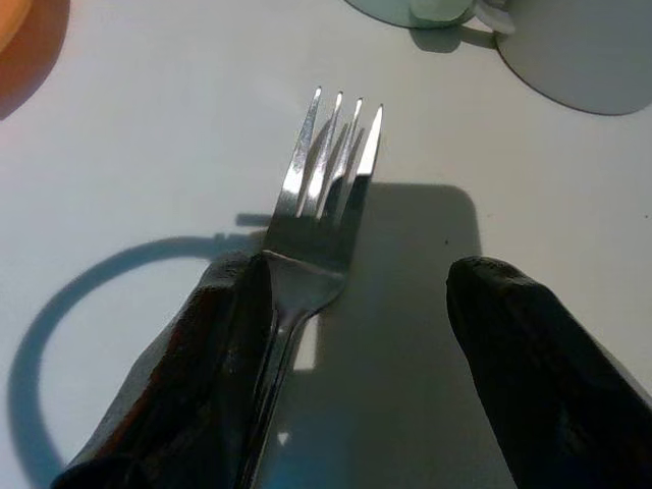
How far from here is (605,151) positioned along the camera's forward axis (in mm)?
162

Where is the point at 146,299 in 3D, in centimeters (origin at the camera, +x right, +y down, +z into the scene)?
(-4.6, 1.5, 10.7)

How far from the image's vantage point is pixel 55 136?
130 mm

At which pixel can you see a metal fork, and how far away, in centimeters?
(326, 173), 13.6 centimeters

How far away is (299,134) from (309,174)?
17mm

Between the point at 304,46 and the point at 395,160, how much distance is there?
67 mm

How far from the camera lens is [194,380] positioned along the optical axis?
6.1cm

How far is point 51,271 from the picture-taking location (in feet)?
0.354

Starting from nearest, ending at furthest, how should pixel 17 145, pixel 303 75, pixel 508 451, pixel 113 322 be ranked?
pixel 508 451 < pixel 113 322 < pixel 17 145 < pixel 303 75

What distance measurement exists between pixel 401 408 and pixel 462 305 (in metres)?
0.030

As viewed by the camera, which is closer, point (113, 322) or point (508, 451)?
point (508, 451)

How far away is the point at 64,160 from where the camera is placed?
0.412 feet

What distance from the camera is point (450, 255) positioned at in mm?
128

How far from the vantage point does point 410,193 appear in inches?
5.40

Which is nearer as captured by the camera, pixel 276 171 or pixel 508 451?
pixel 508 451

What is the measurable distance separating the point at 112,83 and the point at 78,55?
0.019 meters

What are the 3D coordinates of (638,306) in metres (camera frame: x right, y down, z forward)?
(0.097, 0.020, 0.127)

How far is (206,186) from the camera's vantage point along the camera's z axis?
0.418 feet
